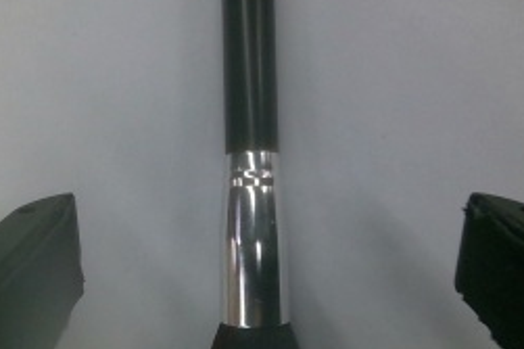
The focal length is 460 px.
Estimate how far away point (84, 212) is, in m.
0.16
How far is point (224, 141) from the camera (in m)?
0.15
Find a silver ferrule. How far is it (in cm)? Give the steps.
Position in the image: (255, 276)
Opposite edges: (255, 151), (255, 327)
Span in pixels = 327 - 151 = 176 px
Actual span ≈ 5.0 cm
Distance = focal length · actual span / span in pixels = 460 · 5.0 / 176 = 13.1 cm
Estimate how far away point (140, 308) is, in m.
0.16
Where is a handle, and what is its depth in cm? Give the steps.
Position in the image: (249, 21)
Opposite edges: (224, 43), (274, 43)
Span in pixels = 274 - 224 = 50 px
Actual span ≈ 1.6 cm
Distance = focal length · actual span / span in pixels = 460 · 1.6 / 50 = 14.7 cm
